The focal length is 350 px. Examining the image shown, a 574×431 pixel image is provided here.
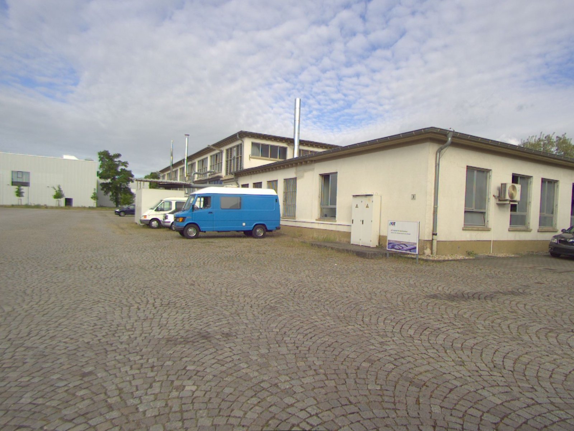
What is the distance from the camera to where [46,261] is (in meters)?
8.93

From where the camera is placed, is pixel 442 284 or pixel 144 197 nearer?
pixel 442 284

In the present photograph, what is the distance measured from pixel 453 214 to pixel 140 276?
35.8ft

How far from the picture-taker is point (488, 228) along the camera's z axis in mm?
14132

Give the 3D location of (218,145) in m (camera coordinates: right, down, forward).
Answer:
(-6.60, -6.46, 34.25)

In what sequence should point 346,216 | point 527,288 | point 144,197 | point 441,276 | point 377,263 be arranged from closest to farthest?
point 527,288 → point 441,276 → point 377,263 → point 346,216 → point 144,197

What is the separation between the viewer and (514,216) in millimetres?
15293

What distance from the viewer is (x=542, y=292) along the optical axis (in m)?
6.81

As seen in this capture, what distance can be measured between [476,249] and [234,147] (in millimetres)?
21655

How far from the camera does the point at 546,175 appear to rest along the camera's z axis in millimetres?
16184

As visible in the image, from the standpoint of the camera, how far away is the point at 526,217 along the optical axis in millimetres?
15599

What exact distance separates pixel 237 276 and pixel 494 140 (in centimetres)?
1120

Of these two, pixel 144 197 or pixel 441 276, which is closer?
pixel 441 276

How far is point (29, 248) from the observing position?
35.1ft

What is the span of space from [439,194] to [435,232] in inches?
51.3

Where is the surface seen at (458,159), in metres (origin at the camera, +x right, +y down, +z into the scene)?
(6.42, -2.01, 13.09)

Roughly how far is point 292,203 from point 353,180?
5693mm

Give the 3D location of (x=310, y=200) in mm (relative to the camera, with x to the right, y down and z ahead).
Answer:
(1253, -765, 18816)

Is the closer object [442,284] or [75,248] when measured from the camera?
[442,284]

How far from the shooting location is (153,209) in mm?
23858

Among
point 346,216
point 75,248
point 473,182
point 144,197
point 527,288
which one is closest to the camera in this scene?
point 527,288

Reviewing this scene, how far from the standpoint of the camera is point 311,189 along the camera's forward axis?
18772 mm

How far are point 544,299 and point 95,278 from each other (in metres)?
8.69
